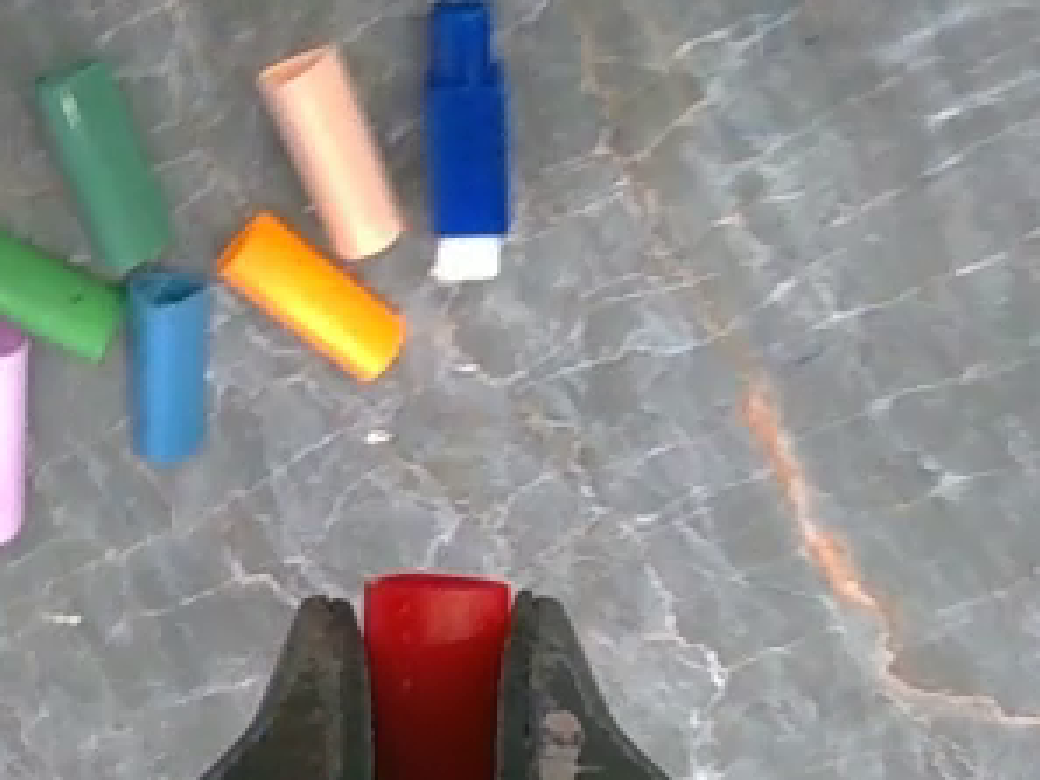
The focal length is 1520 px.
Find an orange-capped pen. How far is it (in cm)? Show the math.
Position in the image: (271, 267)
Edge pixels: (234, 237), (392, 360)
Size in the image = sqrt((392 - 234)^2 + (360 - 237)^2) = 200 px
Actual size: about 3.2 cm
Depth = focal length * actual size / size in the image = 1520 * 3.2 / 200 = 24.3 cm
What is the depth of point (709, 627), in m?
0.28
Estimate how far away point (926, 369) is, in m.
0.25
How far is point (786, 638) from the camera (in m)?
0.28
